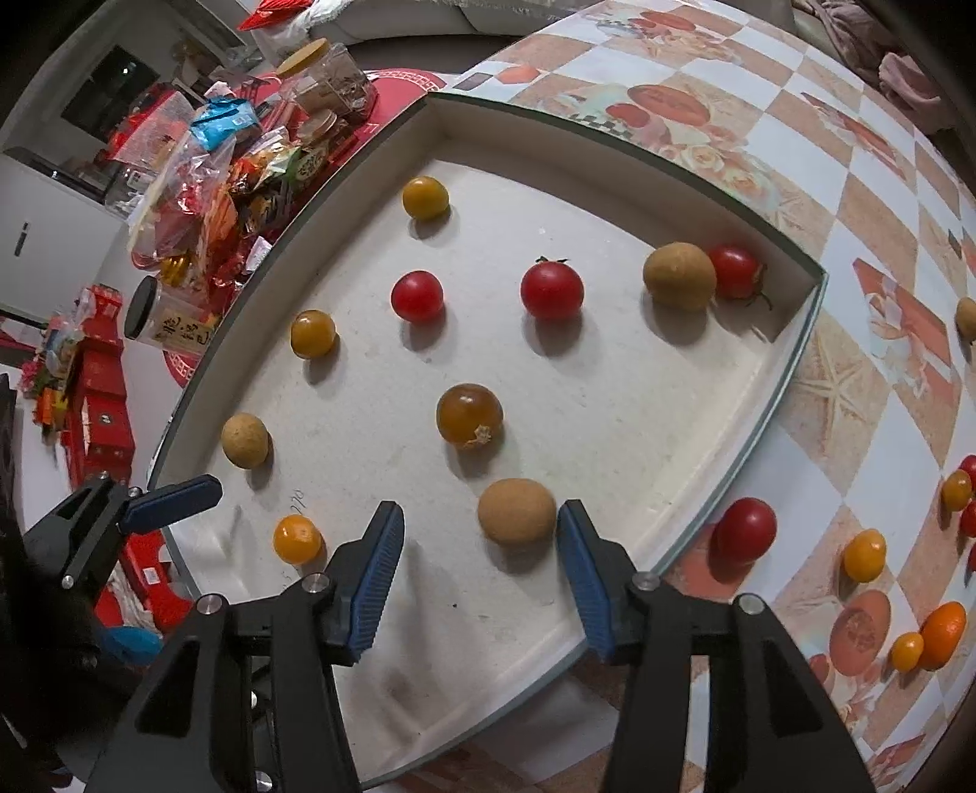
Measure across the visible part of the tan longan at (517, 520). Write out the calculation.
Actual span ≈ 2.4 cm
Edge pixels: (517, 478), (517, 549)
Span in pixels = 549 − 478 = 71 px
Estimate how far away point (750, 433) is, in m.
0.089
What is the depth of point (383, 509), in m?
0.114
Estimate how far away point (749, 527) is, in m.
0.096
